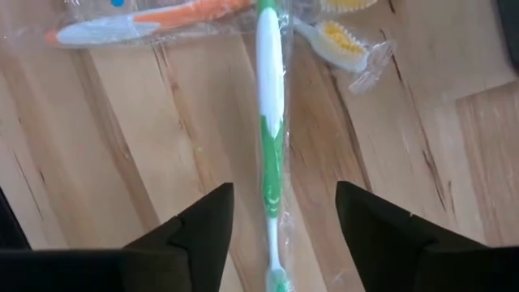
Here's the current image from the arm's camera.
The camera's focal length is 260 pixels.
<question>If the image were wrongly displayed as its mirror image, which way would one look from the orange-and-white toothbrush at <110, 29> to find the white-and-green toothbrush at <269, 52>, right or left?</question>
<answer>Left.</answer>
<question>To get the orange-and-white toothbrush at <110, 29> more centred, should the arm rotate the camera a bit right?</question>
<answer>No.</answer>
